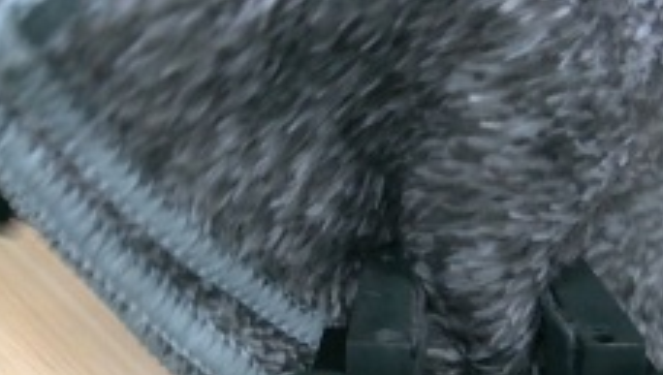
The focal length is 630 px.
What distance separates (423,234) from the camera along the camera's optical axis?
8.5 cm

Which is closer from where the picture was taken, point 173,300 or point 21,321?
point 173,300

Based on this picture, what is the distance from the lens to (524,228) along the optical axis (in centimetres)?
8.1

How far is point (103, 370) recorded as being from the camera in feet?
0.622

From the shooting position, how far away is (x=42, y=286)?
0.200 meters

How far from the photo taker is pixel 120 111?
0.243 ft

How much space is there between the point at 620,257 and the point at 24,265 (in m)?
0.173

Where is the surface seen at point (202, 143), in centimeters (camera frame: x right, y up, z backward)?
(-1.5, 0.5, -7.8)

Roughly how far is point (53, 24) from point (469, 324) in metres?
0.059

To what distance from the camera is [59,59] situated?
0.071m

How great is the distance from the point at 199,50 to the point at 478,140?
0.035m

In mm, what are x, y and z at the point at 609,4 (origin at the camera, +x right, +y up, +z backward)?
(35, 23, -79)

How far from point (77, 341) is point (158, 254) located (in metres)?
0.132

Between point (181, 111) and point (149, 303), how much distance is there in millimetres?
23

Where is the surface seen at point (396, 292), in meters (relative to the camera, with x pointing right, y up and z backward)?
(0.009, -0.014, -0.082)

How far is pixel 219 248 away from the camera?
3.20 inches

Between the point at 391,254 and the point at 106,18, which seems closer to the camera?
the point at 106,18

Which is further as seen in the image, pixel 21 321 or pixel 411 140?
pixel 21 321

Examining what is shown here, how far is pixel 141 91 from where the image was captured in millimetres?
74

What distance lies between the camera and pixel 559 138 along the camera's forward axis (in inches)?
3.12

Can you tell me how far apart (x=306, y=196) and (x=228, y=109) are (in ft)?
0.049

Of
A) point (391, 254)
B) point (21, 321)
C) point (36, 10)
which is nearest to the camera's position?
point (36, 10)

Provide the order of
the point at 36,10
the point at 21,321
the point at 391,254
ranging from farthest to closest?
the point at 21,321
the point at 391,254
the point at 36,10
